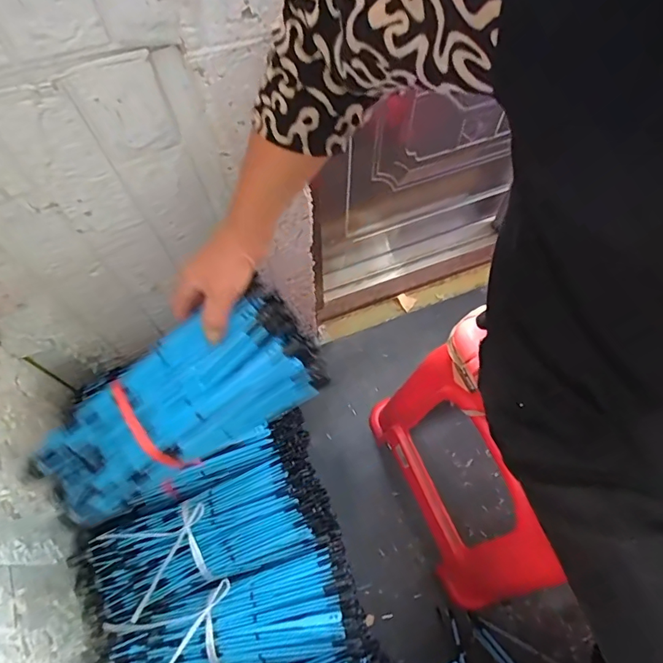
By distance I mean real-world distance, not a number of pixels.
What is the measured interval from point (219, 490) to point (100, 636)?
0.707 ft

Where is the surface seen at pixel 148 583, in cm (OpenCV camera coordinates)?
(-23.0, 31.7, 59.6)

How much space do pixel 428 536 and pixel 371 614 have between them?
17.0 cm

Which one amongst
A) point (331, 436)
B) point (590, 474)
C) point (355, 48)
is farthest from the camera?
point (331, 436)

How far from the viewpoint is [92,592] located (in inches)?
23.89

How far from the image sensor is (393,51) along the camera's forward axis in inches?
9.29

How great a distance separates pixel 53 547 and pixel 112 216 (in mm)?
414

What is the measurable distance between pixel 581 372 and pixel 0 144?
0.519 metres

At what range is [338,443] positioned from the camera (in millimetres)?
943

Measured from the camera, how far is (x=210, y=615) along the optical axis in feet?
1.881

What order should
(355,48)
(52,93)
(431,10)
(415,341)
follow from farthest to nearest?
(415,341) > (52,93) > (355,48) > (431,10)

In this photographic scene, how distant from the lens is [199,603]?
603mm

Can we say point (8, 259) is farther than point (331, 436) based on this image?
No

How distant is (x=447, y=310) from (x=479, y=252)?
0.557 feet

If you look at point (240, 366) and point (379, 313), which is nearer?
point (240, 366)

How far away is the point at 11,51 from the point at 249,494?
51.8cm

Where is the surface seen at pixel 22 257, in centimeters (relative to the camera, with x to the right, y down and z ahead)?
(-35.8, -8.6, 54.9)

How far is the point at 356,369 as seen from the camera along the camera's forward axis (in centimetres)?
100.0

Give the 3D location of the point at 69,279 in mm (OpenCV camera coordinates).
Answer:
(-337, -67, 610)

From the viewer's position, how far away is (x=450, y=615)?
0.821 meters

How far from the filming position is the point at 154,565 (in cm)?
60.1

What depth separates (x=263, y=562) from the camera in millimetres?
624

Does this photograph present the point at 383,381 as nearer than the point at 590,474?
No
